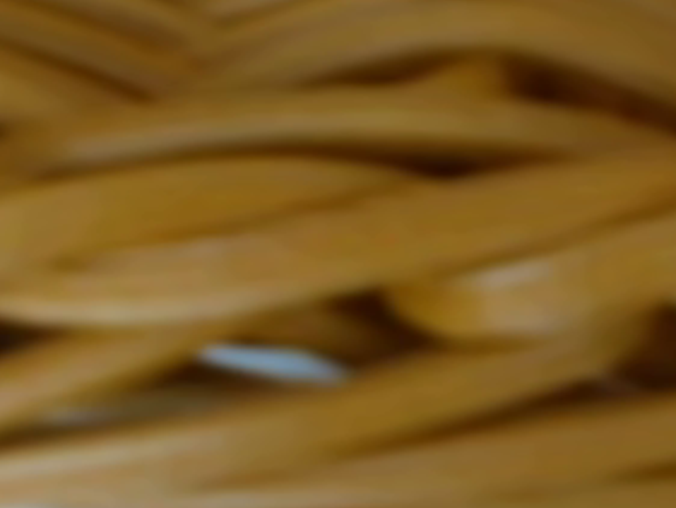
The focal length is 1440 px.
- What distance is the spot at pixel (556, 136) from the camera at?
- roughly 57 mm
- Judging from the image, how far is the spot at pixel (573, 294) from the spot at pixel (518, 350)?
- roughly 3 mm
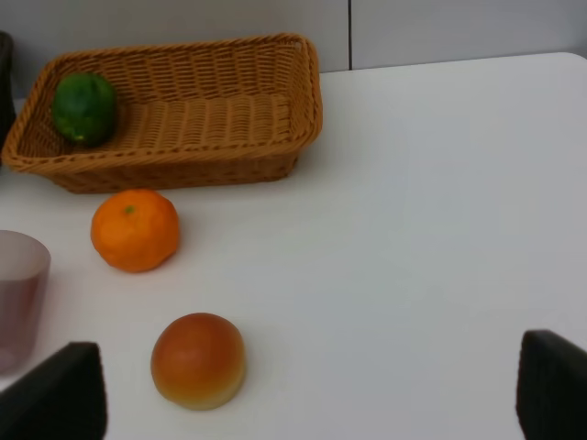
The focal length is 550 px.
- What distance is the spot at pixel (561, 99) from the camera at?
- roughly 591 mm
- Judging from the image, how far is the spot at pixel (493, 339) from the spot at pixel (420, 224)?
- roughly 123 mm
